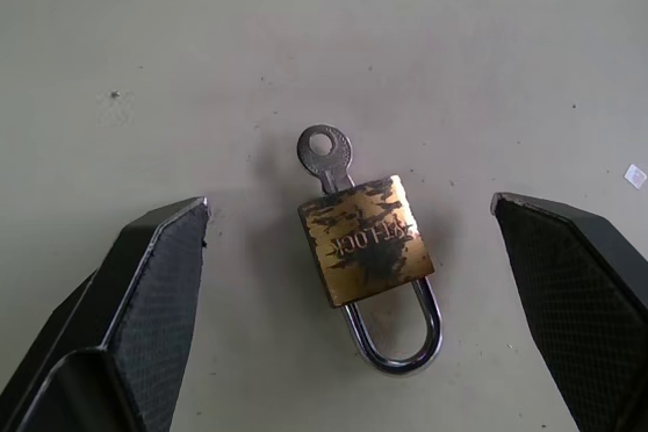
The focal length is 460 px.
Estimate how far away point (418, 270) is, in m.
0.096
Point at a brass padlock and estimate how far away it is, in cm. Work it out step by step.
Position in the image: (369, 251)
Endpoints: (322, 126), (414, 371)
Size in the image = √((414 - 322)² + (371 - 126)²) = 262 px
Real size ≈ 5.8 cm
Depth = focal length × real size / size in the image = 460 × 5.8 / 262 = 10.2 cm
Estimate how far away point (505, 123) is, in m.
0.125
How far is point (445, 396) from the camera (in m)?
0.100
